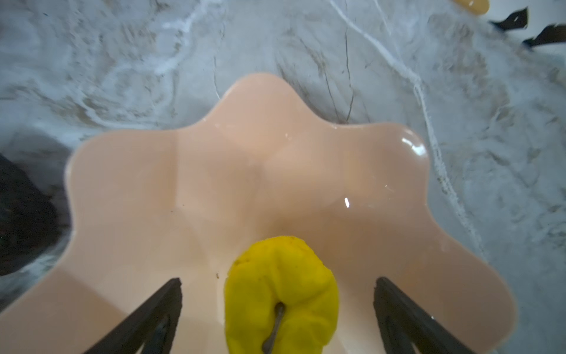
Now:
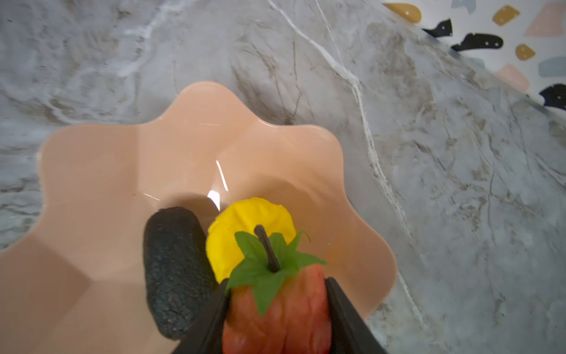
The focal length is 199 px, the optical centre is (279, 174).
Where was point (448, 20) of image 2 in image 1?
[524, 10]
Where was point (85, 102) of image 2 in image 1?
[119, 101]
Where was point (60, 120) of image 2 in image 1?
[93, 122]
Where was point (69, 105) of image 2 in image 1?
[103, 105]
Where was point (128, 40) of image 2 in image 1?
[166, 34]
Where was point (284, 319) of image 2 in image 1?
moved
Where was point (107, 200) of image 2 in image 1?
[144, 217]
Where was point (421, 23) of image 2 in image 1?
[487, 14]
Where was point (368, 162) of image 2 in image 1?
[434, 175]
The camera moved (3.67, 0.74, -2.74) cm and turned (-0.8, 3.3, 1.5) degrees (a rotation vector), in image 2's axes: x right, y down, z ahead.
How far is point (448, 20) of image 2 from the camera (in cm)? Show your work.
Match in image 1: (524, 10)
Lens distortion: small, but non-square pixels can throw off triangulation
Estimated depth ≈ 26.9 cm
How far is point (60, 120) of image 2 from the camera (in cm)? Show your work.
Match in image 1: (93, 122)
Lens distortion: small
With the camera's turn undone = (93, 122) rotated by (0.8, -3.3, -1.5) degrees = (68, 121)
Parallax in x = 68 − 60 = 8 px, too small to triangulate
Estimated depth ≈ 18.4 cm
